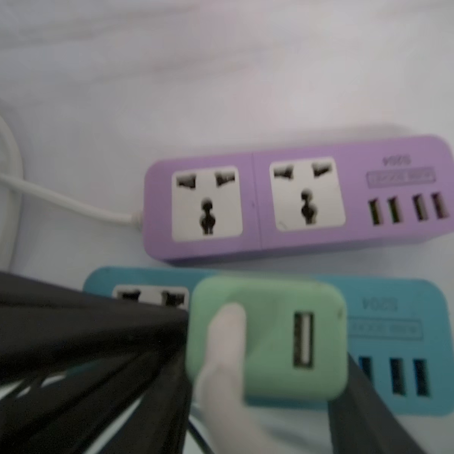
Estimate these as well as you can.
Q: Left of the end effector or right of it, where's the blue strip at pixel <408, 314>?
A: Right.
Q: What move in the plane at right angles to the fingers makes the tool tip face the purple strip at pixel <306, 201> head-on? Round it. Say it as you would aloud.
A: Right: three centimetres, then up: four centimetres.
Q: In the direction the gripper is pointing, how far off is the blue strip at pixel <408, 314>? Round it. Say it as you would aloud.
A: Two centimetres.
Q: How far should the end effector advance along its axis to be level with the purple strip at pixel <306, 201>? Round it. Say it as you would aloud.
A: Six centimetres.
